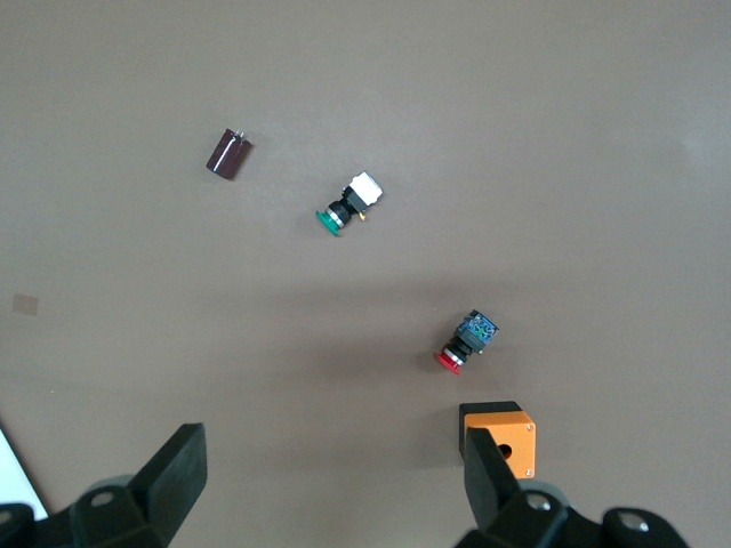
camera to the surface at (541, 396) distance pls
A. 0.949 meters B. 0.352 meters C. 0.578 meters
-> C
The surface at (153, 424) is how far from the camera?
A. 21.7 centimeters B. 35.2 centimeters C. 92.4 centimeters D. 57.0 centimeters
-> D
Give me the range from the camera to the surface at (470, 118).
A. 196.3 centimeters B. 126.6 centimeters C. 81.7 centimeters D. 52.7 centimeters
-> D
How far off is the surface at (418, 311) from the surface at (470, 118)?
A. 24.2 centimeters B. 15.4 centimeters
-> A
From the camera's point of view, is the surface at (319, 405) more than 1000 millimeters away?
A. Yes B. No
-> B
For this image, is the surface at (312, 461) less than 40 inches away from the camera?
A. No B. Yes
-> B
